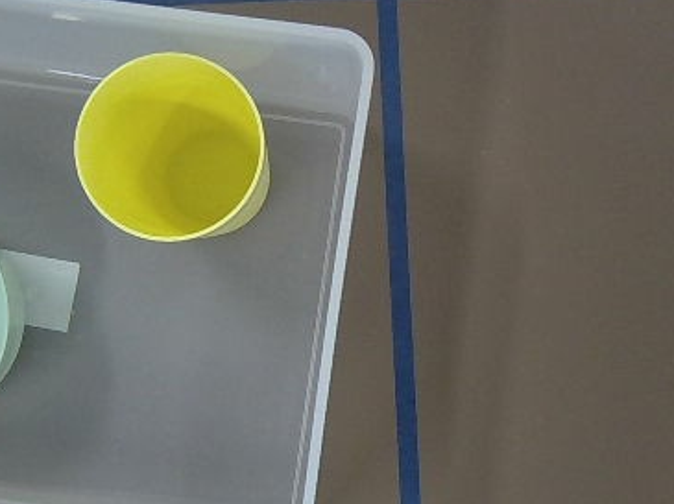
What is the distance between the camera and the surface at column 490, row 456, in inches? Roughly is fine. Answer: 16 inches
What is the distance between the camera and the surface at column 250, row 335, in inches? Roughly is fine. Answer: 17 inches
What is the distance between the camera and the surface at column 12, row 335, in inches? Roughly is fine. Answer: 16 inches
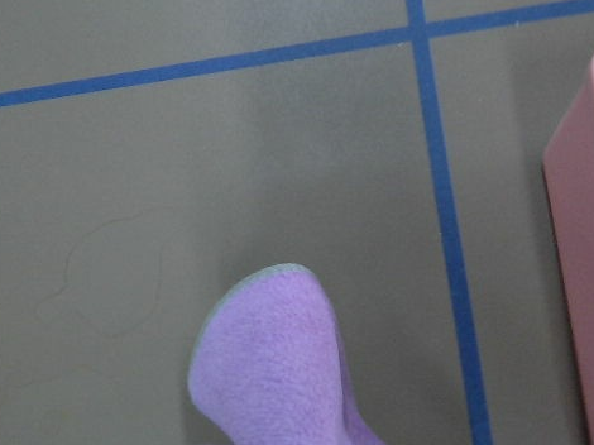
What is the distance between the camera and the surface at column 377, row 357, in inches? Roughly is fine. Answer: 13 inches
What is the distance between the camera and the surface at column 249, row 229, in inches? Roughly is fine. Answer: 14 inches
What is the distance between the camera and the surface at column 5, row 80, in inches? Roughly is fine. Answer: 15 inches
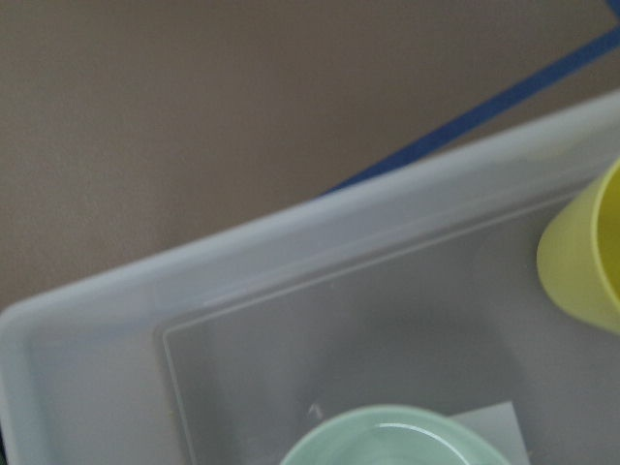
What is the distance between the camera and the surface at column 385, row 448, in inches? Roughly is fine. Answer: 9 inches
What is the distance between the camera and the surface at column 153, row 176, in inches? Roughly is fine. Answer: 11 inches
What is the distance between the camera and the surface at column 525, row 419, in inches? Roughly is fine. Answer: 9 inches
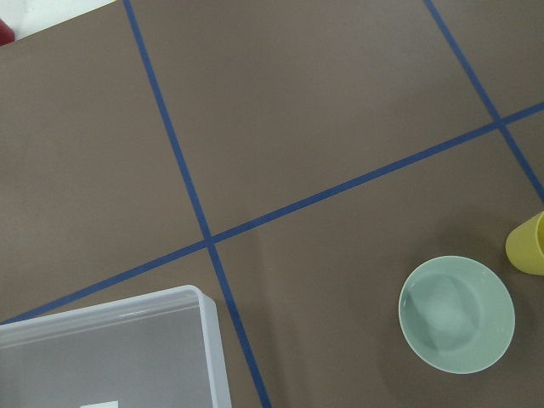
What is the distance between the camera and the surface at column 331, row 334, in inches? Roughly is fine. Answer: 18 inches
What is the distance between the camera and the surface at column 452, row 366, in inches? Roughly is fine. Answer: 17 inches
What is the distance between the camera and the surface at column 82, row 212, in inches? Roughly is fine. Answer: 20 inches
